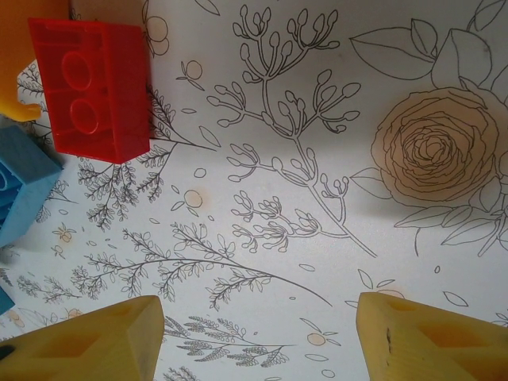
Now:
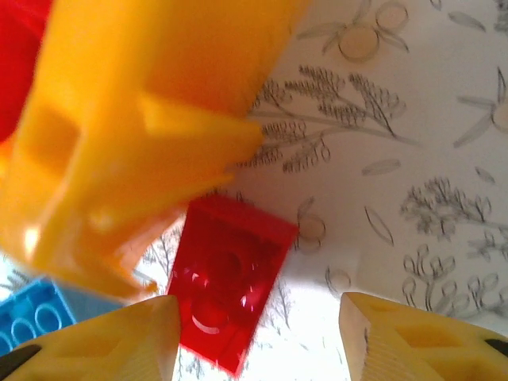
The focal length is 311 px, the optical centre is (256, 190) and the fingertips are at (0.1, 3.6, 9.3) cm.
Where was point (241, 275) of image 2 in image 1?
[90, 74]
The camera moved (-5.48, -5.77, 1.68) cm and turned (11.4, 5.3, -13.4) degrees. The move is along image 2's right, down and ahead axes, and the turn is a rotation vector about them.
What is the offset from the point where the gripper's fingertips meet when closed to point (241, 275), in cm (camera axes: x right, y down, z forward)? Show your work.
In image 1: (90, 74)
Lens distortion: small
Corrected for the turn = (90, 74) rotated by (-11.4, -5.3, 13.4) degrees = (88, 99)
Disparity in y = 99 - 275 = -176 px
Pixels from centre = 99 - 190 = -91 px
Depth = (focal length · move down - pixels from centre · move ahead) / disparity = (311 · (-5.77) - (-91) · 1.68) / (-176) = (-1794.47 - (-152.88)) / (-176) = -1641.59 / (-176) = 9.3 cm
Right of the camera = (x - centre x) · depth / focal length = (241 - 256) · 9.3 / 311 = -0.4 cm
Down from the camera = (y - centre y) · depth / focal length = (275 - 190) · 9.3 / 311 = 2.5 cm
Offset = (right, down, depth) - fingertips = (-0.4, 2.5, 9.3) - (0.1, 3.6, 9.3) = (-0.5, -1.1, 0.0) cm
Is that point where the fingertips would close? yes
